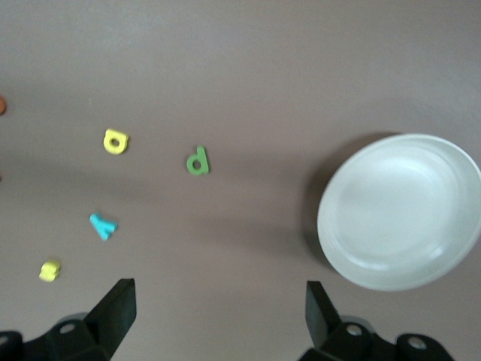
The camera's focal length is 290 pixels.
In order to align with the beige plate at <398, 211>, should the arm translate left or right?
right

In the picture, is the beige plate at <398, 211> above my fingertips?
yes

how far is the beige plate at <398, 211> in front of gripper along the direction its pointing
~197 mm

